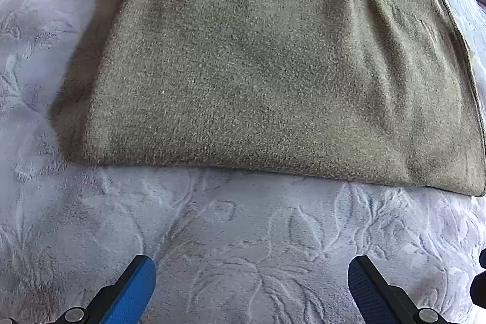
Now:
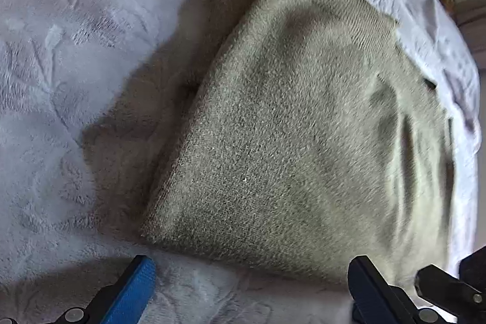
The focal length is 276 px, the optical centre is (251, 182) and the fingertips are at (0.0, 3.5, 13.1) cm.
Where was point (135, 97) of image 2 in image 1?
[77, 71]
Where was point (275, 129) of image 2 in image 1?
[184, 44]
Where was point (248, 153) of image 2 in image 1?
[161, 71]
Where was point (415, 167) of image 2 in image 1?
[396, 39]
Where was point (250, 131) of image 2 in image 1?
[158, 54]
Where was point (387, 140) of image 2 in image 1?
[337, 17]
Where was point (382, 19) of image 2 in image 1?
out of view
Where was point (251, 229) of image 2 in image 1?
[175, 129]
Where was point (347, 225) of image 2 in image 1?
[306, 107]
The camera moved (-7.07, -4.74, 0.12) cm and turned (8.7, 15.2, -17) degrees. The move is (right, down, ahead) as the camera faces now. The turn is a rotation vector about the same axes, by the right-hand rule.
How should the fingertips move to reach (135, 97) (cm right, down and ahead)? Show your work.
Same point in image 1: (77, 71)
Lens distortion: too large to triangulate
Estimated depth ≈ 12.1 cm
Right of the camera ≈ -5.6 cm
Down from the camera ≈ -4.1 cm
From the fingertips = (right, down, depth) - fingertips = (-5.6, -4.1, 12.1) - (0.0, 3.5, 13.1) = (-5.6, -7.6, -1.0) cm
Between the fingers? no
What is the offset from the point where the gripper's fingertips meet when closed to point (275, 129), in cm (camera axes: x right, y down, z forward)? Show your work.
Same point in image 1: (184, 44)
Lens distortion: large, but it has little effect on this depth
With the camera's turn undone = (184, 44) rotated by (-8.7, -15.2, 17) degrees = (148, 60)
Parallax in x = 148 - 275 = -127 px
Pixels from centre = 148 - 251 = -103 px
Depth = (focal length × move right - pixels from centre × move ahead) / parallax = (276 × (-7.07) - (-103) × 0.12) / (-127) = (-1951.32 - (-12.36)) / (-127) = -1938.96 / (-127) = 15.3 cm
Right of the camera = (x - centre x) × depth / focal length = (275 - 251) × 15.3 / 276 = 1.3 cm
Down from the camera = (y - centre y) × depth / focal length = (129 - 182) × 15.3 / 276 = -2.9 cm
From the fingertips = (right, down, depth) - fingertips = (1.3, -2.9, 15.3) - (0.0, 3.5, 13.1) = (1.3, -6.4, 2.2) cm
Between the fingers? no
